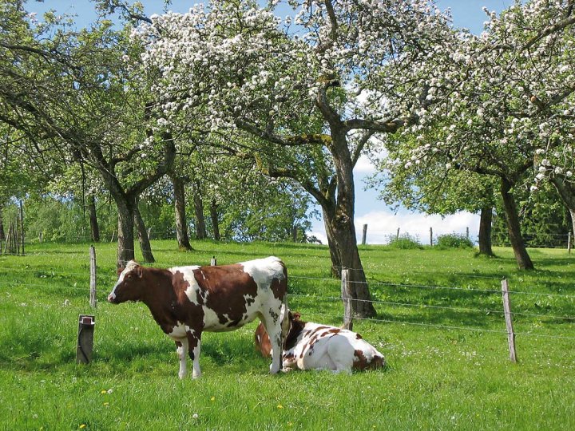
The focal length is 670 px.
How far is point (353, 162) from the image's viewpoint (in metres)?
24.6

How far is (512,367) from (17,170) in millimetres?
28190

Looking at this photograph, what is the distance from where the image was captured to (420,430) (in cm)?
770

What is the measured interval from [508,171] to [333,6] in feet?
37.3

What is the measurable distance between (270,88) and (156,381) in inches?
424

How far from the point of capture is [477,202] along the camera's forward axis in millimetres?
37531

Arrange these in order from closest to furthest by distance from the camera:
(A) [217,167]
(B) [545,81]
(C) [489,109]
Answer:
(C) [489,109] < (B) [545,81] < (A) [217,167]

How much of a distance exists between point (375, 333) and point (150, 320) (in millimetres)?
5649

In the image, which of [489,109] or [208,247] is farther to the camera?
[208,247]

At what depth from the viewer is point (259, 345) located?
1334cm

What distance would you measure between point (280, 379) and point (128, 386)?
8.63ft

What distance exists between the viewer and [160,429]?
24.6ft

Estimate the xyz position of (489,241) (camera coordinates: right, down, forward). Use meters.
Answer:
(12.72, 1.63, 41.78)

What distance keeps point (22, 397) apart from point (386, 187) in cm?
3584

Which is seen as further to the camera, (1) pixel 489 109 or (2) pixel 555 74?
(2) pixel 555 74

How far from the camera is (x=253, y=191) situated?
105ft

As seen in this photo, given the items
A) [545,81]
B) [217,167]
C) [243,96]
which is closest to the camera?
[545,81]

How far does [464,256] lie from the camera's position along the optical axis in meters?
41.6

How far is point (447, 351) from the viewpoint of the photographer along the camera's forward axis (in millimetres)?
15070

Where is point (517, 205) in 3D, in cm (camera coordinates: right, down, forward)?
(1345, -58, 3884)

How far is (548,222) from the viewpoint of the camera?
69.2 meters

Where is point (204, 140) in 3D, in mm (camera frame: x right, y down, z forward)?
(-3044, -2724, 24266)

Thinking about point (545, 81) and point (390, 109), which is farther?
point (390, 109)
